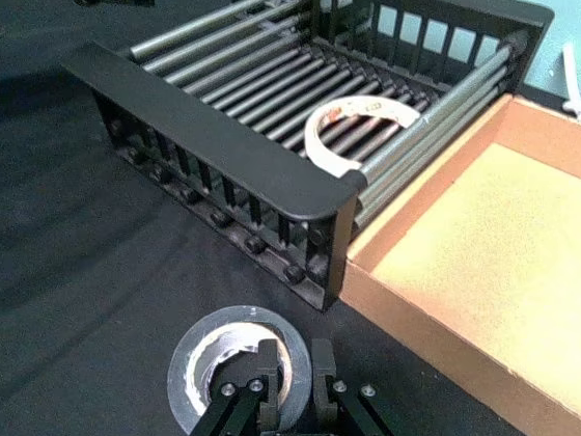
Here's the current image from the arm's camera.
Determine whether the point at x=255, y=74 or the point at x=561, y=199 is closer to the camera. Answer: the point at x=561, y=199
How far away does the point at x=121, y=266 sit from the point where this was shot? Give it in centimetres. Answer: 25.0 centimetres, roughly.
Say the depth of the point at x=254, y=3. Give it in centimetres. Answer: 34.3 centimetres.
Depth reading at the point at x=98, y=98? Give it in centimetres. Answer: Looks like 30.2 centimetres.
